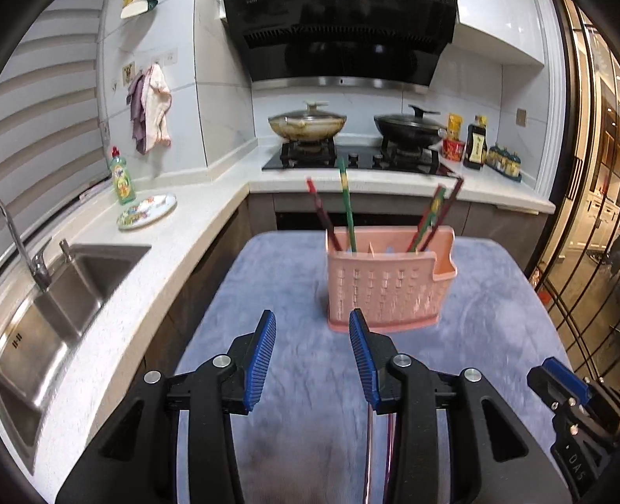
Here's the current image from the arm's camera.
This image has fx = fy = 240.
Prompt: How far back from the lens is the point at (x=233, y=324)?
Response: 37.5 cm

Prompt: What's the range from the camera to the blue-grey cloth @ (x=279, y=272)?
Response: 47.7 cm

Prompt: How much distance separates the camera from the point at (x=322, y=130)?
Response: 80.7 cm

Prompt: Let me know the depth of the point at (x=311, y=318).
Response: 38.0 cm

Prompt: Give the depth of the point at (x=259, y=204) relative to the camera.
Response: 80.2 cm

